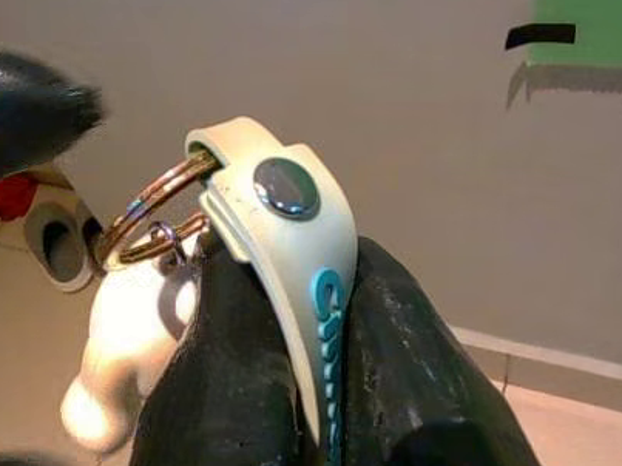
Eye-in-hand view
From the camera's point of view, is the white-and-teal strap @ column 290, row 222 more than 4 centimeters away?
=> Yes
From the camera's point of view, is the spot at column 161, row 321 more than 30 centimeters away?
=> No
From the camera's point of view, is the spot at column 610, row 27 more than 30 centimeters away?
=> Yes
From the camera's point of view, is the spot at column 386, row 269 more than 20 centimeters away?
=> No
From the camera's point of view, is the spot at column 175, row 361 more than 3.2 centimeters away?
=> Yes
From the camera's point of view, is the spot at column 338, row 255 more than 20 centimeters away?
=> No
